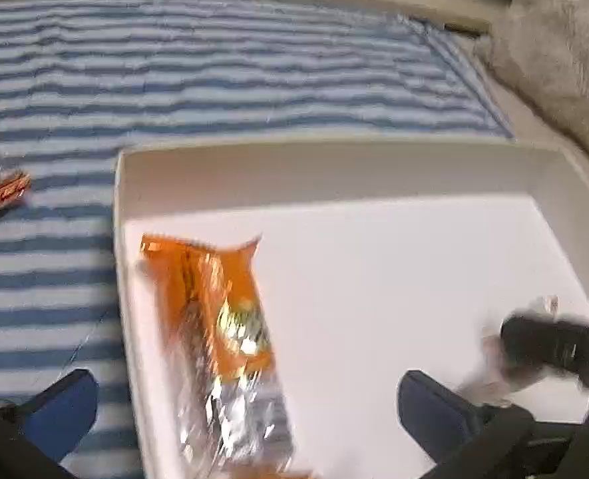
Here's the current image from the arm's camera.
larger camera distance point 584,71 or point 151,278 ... point 584,71
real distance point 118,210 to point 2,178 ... 3.3 inches
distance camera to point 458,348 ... 10.8 inches
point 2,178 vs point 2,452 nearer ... point 2,452
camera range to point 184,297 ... 8.6 inches
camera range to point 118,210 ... 8.4 inches
